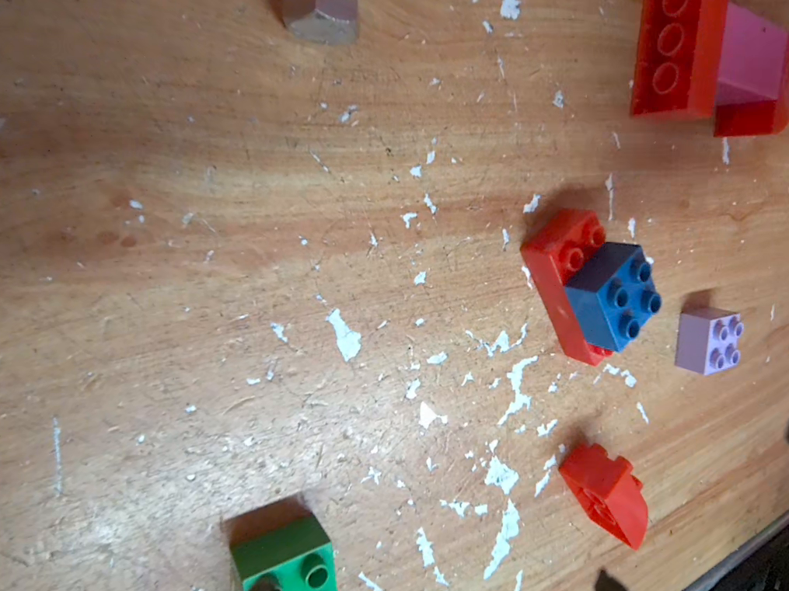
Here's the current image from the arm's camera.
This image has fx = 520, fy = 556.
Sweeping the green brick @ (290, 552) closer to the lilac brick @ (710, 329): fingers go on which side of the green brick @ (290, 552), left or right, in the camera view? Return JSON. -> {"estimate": "left"}
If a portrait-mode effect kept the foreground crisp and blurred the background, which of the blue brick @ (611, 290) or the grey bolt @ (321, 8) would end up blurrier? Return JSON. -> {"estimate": "the blue brick"}
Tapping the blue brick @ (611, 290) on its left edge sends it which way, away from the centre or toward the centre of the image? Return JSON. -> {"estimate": "away from the centre"}
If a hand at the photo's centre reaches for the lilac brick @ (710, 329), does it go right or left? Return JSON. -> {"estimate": "right"}
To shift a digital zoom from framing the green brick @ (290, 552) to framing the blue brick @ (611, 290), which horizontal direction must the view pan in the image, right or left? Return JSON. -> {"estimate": "right"}
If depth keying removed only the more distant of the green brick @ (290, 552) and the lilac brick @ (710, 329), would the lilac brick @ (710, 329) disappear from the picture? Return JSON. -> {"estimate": "yes"}
